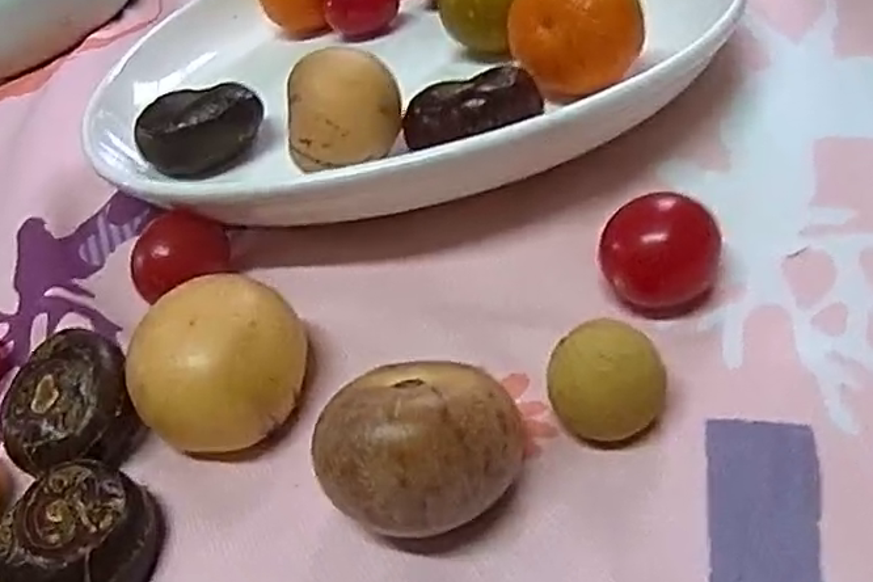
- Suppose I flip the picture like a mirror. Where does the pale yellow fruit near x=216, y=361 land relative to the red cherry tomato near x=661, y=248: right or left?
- Right.
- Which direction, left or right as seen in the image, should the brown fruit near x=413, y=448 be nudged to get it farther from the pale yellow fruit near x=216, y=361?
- Right.
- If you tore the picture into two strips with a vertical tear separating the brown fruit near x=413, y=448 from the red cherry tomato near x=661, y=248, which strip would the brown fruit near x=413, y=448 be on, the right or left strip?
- Left.
